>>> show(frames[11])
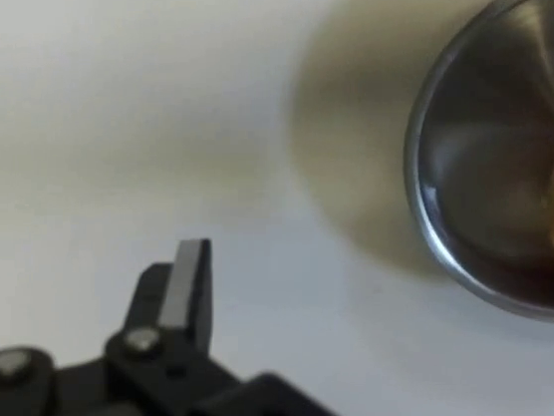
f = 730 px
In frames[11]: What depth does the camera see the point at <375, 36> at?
8.3 in
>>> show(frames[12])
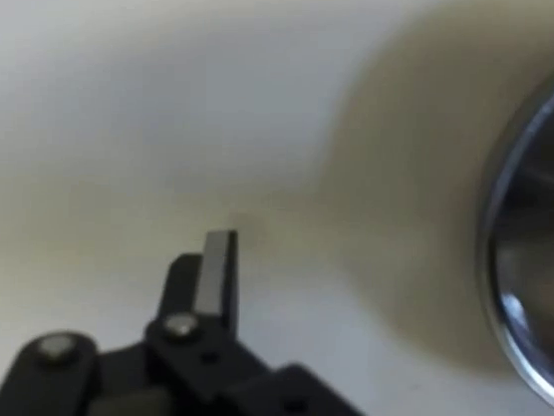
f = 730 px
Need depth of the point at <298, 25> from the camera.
6.7 in
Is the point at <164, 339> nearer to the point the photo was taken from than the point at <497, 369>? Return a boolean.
True
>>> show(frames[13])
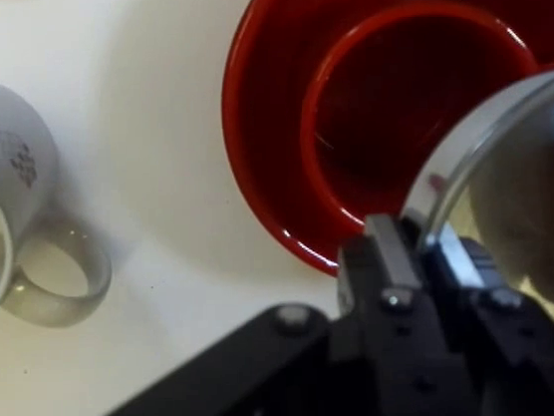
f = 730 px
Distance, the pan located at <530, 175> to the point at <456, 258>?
1.7 in
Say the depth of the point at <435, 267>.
6.0 in
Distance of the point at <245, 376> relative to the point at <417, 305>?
1.5 in
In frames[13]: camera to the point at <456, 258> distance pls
5.9 in
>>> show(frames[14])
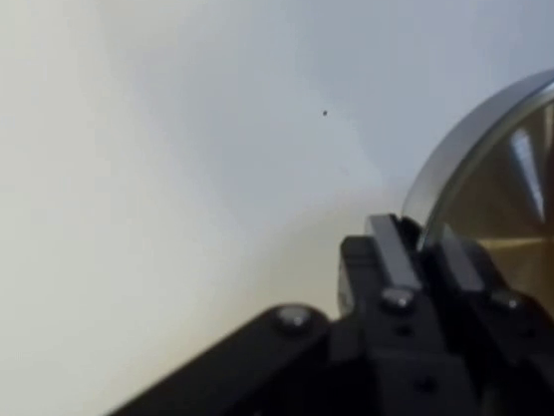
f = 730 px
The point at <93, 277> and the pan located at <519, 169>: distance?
6.2 in
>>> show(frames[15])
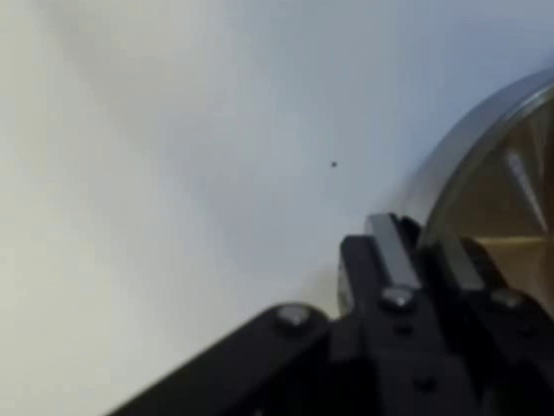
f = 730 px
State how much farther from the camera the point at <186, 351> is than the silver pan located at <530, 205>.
1.5 in
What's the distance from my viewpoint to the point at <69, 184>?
7.6 in
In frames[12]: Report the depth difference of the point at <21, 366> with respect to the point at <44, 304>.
-3.5 in
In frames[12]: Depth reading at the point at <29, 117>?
7.1 in
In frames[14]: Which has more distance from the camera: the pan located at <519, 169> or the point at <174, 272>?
The point at <174, 272>
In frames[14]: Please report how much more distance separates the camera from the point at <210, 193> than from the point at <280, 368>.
5.6 in
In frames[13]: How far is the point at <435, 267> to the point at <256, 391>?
2.5 in
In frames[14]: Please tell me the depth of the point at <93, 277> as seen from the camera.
10.3 in
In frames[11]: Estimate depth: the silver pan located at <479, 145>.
8.3 in
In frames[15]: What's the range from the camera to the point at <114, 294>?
8.1 in
